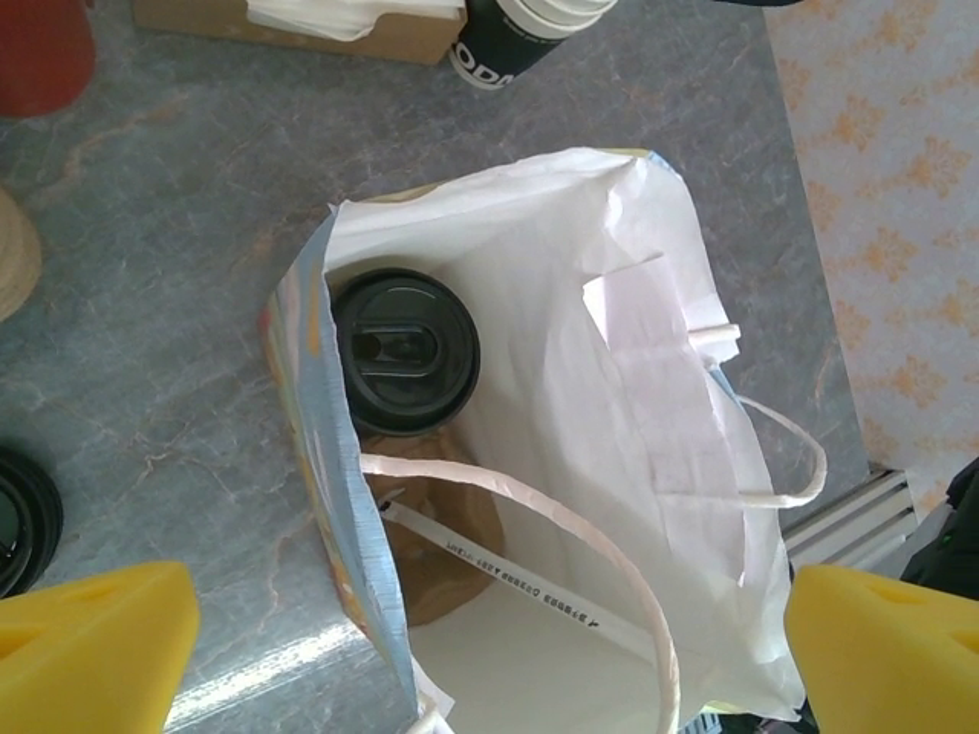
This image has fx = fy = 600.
Compared with the red cup, which side is the black lid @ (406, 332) on in the image, left or right?
right
To place the red cup at the black lid, would a person move it down or up in the picture?
down
